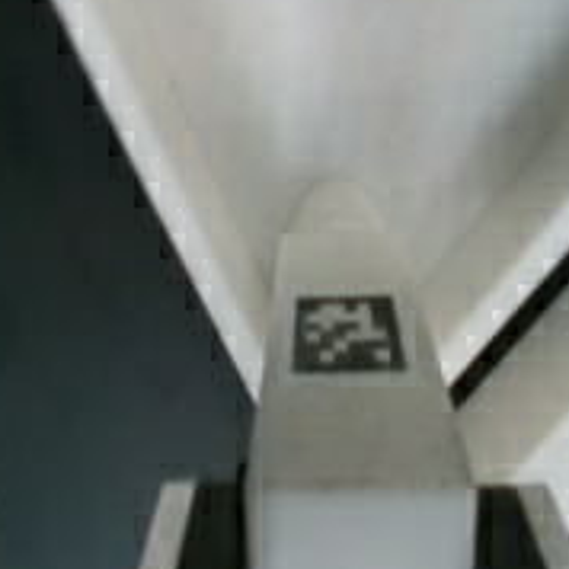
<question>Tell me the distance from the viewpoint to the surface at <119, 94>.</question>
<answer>Around 12.0 centimetres.</answer>
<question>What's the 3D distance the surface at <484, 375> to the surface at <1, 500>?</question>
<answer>Around 16.4 centimetres.</answer>
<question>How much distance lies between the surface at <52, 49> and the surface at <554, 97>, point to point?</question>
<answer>Around 14.6 centimetres.</answer>
